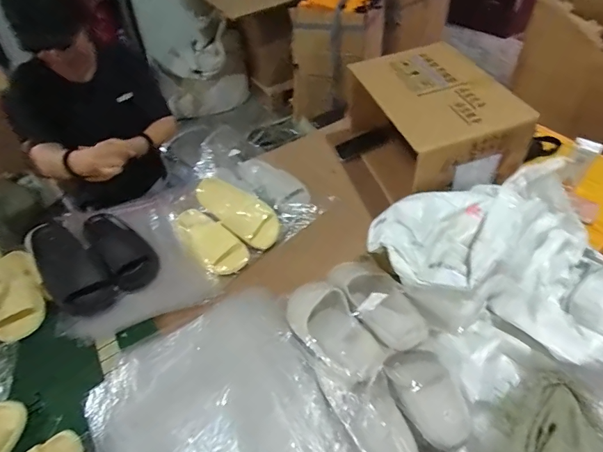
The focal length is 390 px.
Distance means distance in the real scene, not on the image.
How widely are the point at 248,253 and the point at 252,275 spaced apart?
51 mm

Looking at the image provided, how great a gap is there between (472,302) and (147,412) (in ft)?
1.967

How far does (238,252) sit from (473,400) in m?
0.561

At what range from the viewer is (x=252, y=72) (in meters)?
2.349

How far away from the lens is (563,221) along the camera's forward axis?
0.695 meters

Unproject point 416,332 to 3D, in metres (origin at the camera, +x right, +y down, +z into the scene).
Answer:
(0.189, 0.175, 0.621)

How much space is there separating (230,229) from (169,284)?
182 millimetres

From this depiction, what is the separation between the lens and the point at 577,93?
65.49 inches

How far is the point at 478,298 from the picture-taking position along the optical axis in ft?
2.167

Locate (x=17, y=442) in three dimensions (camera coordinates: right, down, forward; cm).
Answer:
(-49.4, 37.9, 70.5)

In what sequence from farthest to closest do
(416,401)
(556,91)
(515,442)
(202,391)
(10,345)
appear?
(556,91) → (10,345) → (202,391) → (416,401) → (515,442)

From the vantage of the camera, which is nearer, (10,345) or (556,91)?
(10,345)

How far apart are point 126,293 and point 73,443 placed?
294 millimetres

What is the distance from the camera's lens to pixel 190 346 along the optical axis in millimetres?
758

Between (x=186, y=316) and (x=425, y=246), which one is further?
(x=186, y=316)

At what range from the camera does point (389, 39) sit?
187.0 cm

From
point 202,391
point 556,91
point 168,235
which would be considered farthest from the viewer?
point 556,91

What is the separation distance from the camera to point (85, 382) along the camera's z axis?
2.473ft

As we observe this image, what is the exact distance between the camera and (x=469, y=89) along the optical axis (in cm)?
84.4

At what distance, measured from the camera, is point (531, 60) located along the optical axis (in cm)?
177.5

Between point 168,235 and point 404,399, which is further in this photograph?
point 168,235

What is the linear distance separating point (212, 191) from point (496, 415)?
74.3 cm

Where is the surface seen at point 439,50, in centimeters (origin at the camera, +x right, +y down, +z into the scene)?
(34.2, -43.3, 93.1)
